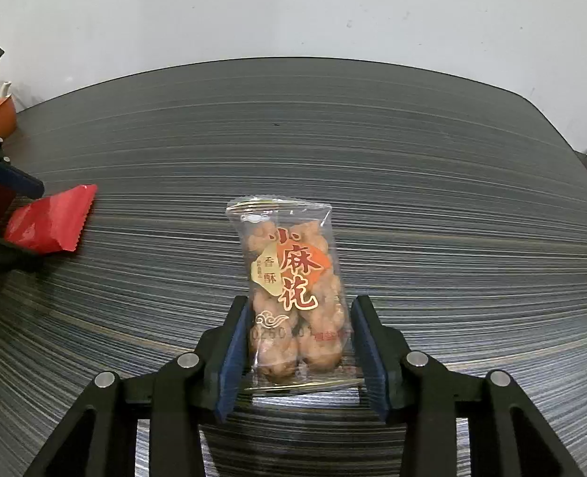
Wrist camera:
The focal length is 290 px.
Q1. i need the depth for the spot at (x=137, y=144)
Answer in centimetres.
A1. 23.0 centimetres

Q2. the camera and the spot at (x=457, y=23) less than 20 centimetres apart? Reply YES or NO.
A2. NO

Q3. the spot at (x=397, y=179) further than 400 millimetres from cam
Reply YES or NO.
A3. NO

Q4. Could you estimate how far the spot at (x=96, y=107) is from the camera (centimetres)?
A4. 30.6 centimetres

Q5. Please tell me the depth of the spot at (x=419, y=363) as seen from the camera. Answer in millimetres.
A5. 74 millimetres

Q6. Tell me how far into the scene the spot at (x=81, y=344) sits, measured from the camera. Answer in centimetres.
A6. 11.9 centimetres

